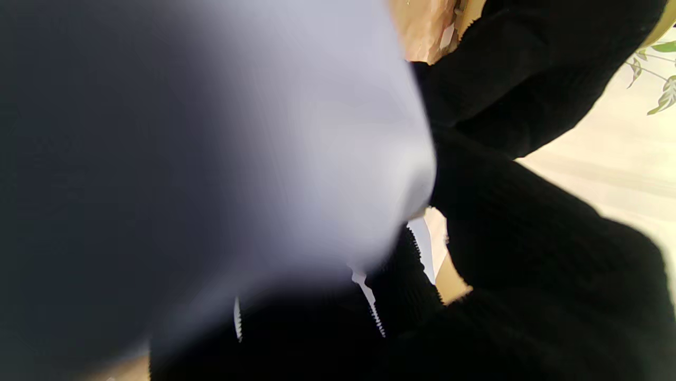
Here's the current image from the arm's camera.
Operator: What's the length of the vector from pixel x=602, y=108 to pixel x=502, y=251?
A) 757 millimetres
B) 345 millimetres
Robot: A
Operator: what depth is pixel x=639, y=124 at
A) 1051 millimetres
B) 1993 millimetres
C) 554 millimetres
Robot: C
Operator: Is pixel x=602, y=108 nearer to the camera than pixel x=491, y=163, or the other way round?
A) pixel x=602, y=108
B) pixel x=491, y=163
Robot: B
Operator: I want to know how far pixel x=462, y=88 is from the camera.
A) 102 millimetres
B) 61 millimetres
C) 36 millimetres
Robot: A
